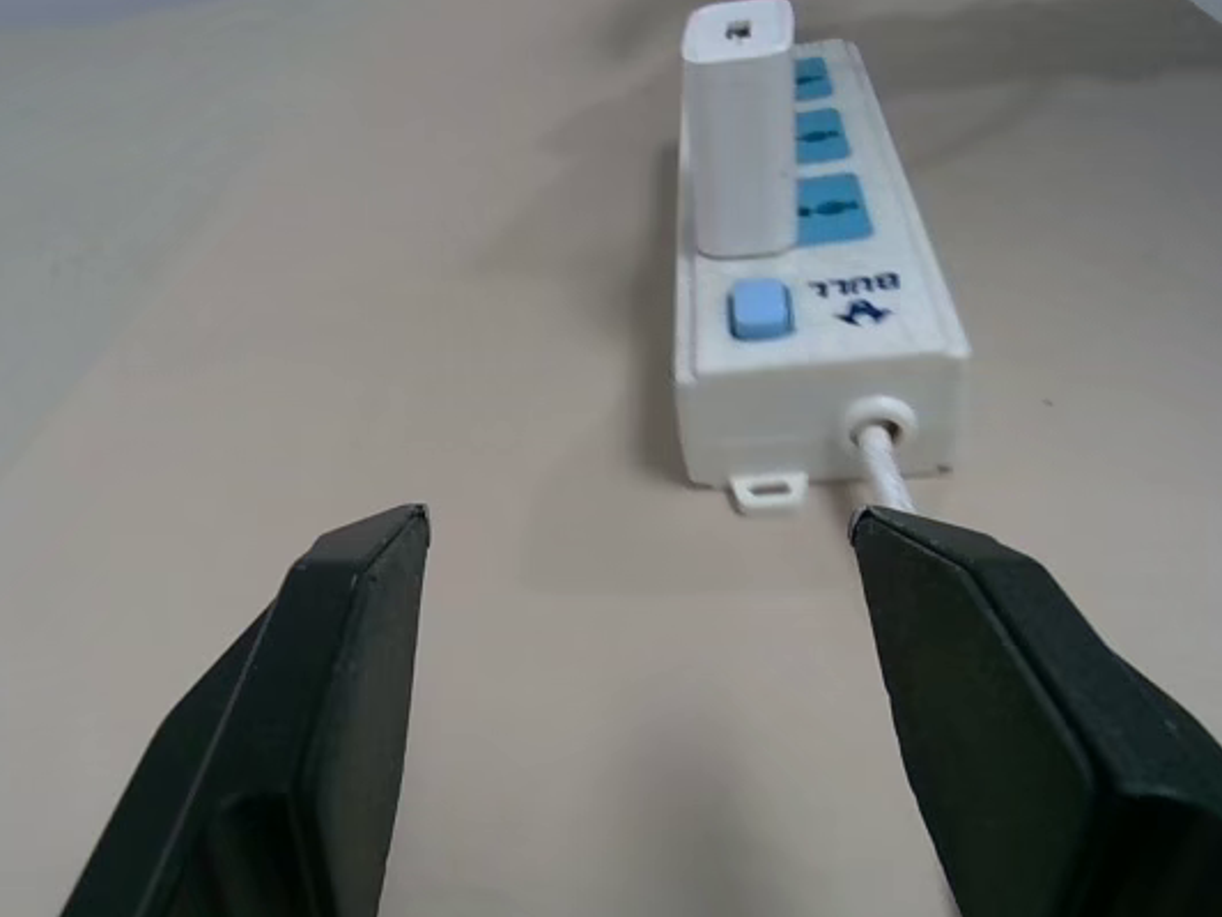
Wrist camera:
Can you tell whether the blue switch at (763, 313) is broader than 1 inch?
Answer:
No
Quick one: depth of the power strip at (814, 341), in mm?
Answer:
185
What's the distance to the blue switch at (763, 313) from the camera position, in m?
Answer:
0.188
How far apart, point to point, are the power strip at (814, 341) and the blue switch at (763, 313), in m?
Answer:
0.012
